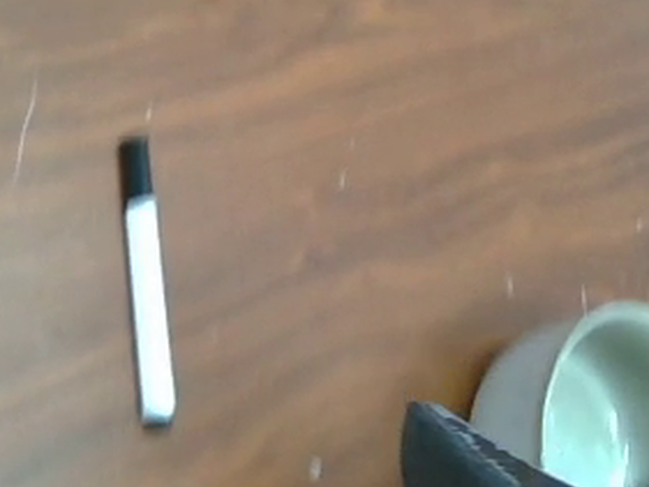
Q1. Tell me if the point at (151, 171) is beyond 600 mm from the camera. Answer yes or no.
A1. no

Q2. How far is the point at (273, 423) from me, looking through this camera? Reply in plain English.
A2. Maybe 396 mm.

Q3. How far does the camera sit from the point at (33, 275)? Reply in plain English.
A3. Its depth is about 343 mm.

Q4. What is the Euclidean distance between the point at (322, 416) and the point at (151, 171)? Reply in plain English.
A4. 135 mm

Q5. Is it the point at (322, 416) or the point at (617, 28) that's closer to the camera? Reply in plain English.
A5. I'd say the point at (322, 416).

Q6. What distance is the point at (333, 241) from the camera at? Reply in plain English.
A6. 438 mm.

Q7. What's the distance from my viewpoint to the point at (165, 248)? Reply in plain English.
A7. The depth is 381 mm.

